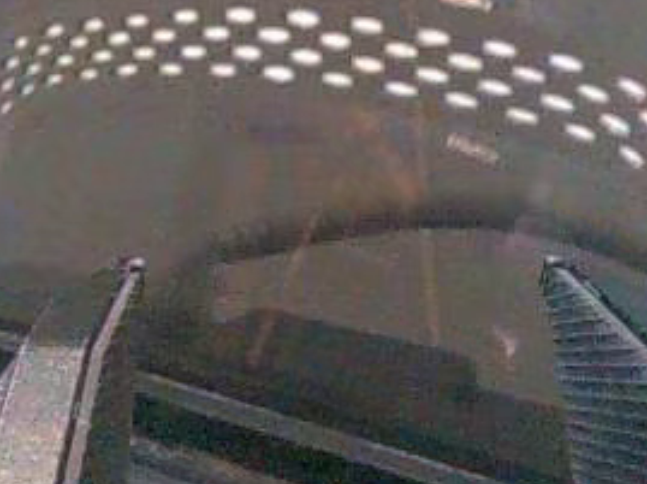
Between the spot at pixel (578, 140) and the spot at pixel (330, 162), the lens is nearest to the spot at pixel (578, 140).
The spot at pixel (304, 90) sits 319mm from the camera.
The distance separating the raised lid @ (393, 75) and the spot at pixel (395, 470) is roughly 126mm.
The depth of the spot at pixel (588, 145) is 276mm.
